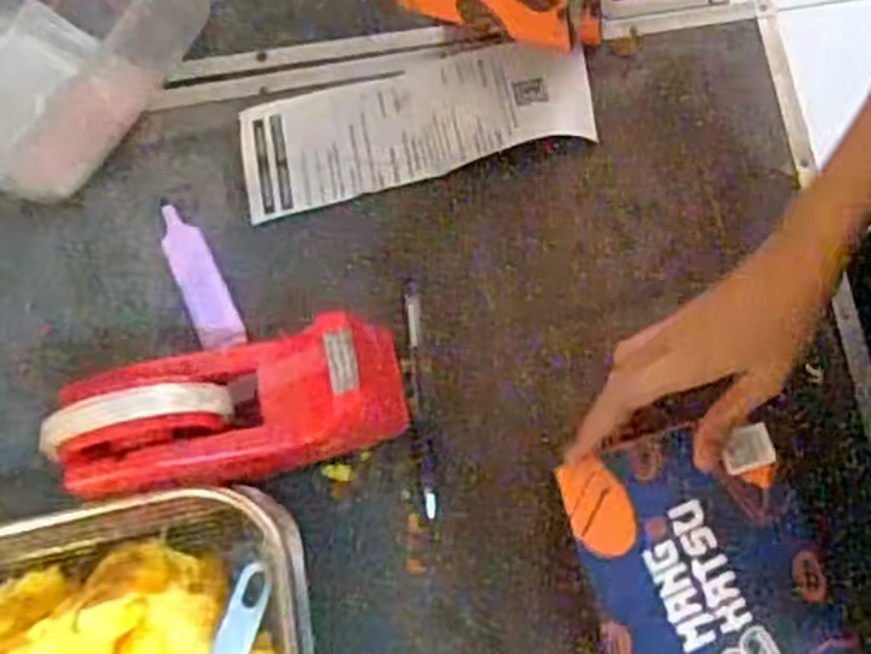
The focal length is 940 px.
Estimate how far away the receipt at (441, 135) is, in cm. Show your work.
Endpoints: (242, 166), (589, 78)
Real span ≈ 22.5 cm
Span in the image = √((589 - 242)² + (166 - 78)²) = 358 px
Distance = focal length × real span / span in the image = 940 × 22.5 / 358 = 59.1 cm
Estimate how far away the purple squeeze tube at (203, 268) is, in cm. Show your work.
Endpoints: (165, 204), (227, 346)
Real span ≈ 9.2 cm
Span in the image = √((227 - 165)² + (346 - 204)²) = 155 px
Distance = focal length × real span / span in the image = 940 × 9.2 / 155 = 55.8 cm
